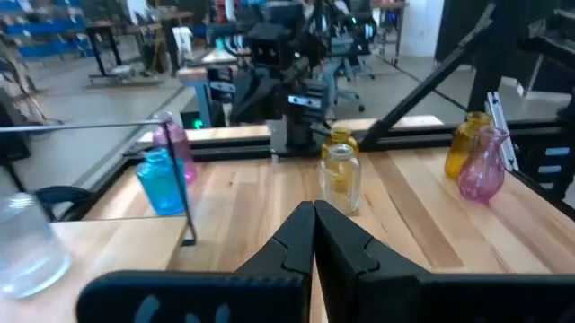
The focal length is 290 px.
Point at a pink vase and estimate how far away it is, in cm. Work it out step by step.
Pixel: (482, 175)
Endpoints: (474, 199), (498, 128)
Size in the image = √((498 − 474)² + (199 − 128)²) = 75 px
Physical size ≈ 11.0 cm
Distance = focal length × physical size ÷ size in the image = 290 × 11.0 ÷ 75 = 42.5 cm
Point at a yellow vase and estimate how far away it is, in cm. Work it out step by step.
Pixel: (464, 143)
Endpoints: (445, 172), (482, 113)
Size in the image = √((482 − 445)² + (172 − 113)²) = 70 px
Physical size ≈ 11.4 cm
Distance = focal length × physical size ÷ size in the image = 290 × 11.4 ÷ 70 = 47.2 cm
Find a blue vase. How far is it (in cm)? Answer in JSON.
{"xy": [154, 170], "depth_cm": 43.2}
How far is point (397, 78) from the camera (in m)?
3.908
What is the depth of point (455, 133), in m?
0.492
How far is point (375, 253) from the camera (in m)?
0.066
